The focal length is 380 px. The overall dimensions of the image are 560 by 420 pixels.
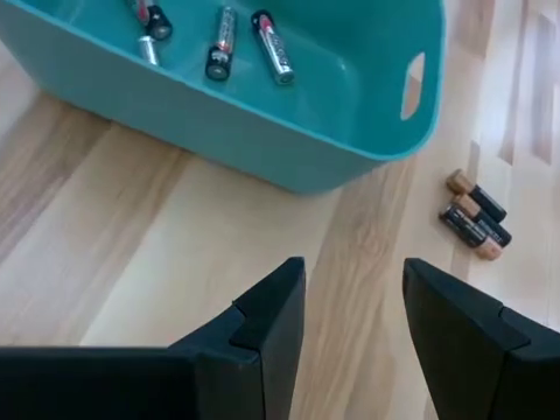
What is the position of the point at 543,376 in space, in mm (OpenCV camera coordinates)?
(34, 22, 45)

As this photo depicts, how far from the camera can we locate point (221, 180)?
0.698ft

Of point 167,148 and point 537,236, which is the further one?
point 537,236

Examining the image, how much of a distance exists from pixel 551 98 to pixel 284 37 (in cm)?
27.6

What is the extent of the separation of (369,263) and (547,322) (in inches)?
5.74

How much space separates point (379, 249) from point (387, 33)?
5.34 inches

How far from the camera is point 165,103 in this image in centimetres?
15.7

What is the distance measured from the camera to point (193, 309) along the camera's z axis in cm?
18.5

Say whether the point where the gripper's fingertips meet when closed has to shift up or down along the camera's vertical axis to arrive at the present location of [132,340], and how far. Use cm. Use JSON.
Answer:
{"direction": "down", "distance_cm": 3.8}

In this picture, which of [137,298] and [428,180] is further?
[428,180]

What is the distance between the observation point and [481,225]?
24.4 centimetres

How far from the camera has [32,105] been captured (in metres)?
0.20

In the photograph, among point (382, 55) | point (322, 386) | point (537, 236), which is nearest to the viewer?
point (322, 386)

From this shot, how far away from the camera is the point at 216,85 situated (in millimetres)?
228

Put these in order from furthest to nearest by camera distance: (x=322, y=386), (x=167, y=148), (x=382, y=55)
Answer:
(x=382, y=55) > (x=167, y=148) > (x=322, y=386)

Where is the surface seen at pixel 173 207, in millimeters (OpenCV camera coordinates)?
(-54, -1, 200)

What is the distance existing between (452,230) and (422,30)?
0.420 ft

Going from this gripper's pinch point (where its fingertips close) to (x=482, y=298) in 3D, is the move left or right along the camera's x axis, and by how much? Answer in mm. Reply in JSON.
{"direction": "right", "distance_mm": 21}

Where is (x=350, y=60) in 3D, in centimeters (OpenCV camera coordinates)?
(5.0, -10.5, 26.1)

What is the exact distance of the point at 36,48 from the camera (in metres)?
0.15

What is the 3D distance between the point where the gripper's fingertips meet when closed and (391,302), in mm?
122

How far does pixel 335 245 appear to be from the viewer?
0.22 metres

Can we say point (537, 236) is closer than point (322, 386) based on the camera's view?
No

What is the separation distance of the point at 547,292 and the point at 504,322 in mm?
251

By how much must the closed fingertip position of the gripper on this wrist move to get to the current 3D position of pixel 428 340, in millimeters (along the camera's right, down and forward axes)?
(12, 9, -26)

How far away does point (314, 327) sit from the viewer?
0.653 ft
